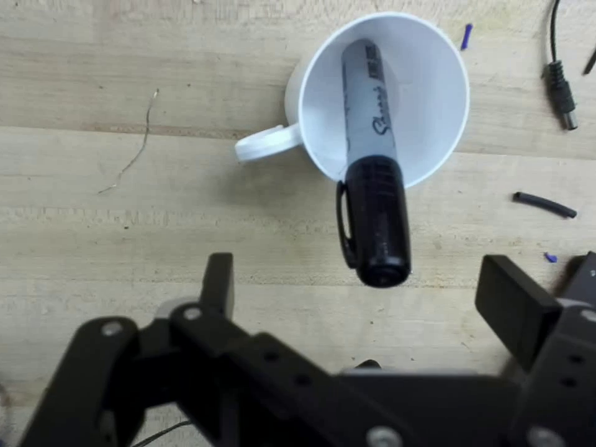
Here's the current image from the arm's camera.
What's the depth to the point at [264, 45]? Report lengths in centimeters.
The camera is 25.5 centimeters from the point at [264, 45].
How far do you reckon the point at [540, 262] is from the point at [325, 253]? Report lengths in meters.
roughly 0.152 meters
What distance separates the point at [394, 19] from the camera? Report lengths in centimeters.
The depth is 18.5 centimeters.
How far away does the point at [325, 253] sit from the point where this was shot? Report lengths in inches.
Roughly 11.8 inches from the viewpoint.
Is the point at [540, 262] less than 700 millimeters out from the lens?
Yes
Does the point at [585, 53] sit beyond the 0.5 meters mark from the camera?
No
